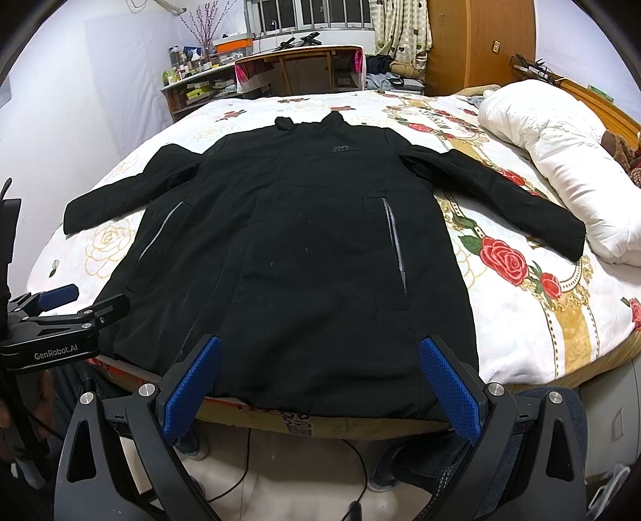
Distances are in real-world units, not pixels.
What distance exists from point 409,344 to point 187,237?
32.7 centimetres

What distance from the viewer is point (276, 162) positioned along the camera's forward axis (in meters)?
0.457

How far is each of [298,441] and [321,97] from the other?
1397mm

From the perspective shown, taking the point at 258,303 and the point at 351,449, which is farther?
the point at 351,449

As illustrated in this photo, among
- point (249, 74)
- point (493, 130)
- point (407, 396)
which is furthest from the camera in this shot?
point (249, 74)

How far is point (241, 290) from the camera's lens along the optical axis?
251mm

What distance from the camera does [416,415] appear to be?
6.59 inches

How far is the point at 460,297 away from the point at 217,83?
221.8 centimetres

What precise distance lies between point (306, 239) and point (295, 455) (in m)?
0.500

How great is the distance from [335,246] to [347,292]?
0.207ft

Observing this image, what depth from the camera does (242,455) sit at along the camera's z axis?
44.9cm

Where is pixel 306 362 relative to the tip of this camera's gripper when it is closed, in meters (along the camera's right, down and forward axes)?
(-0.012, 0.044, 0.072)

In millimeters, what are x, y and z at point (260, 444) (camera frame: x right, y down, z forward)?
(-141, 422, 470)

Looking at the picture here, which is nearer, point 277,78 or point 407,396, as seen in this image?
point 407,396

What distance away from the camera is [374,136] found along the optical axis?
0.497 metres

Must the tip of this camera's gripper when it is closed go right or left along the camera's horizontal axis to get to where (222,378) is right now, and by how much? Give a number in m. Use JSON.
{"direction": "left", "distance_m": 0.085}

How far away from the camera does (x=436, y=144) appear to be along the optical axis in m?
0.584

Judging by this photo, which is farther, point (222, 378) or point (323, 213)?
point (323, 213)

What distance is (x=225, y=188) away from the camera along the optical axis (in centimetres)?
40.6

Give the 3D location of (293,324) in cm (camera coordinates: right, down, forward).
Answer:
(-2.3, 5.1, 22.2)

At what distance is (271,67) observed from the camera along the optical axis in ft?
5.096

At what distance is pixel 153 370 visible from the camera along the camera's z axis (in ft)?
0.623

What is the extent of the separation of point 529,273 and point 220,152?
2.212 ft

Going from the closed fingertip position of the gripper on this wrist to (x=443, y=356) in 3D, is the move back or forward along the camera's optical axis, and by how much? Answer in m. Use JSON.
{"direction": "back", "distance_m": 0.041}

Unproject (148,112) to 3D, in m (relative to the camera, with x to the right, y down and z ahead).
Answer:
(-1.288, -1.182, 1.238)

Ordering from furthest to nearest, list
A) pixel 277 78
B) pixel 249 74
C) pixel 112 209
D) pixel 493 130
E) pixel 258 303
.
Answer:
pixel 277 78 > pixel 249 74 > pixel 493 130 > pixel 112 209 > pixel 258 303

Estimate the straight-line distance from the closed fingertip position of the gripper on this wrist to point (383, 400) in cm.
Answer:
10.0
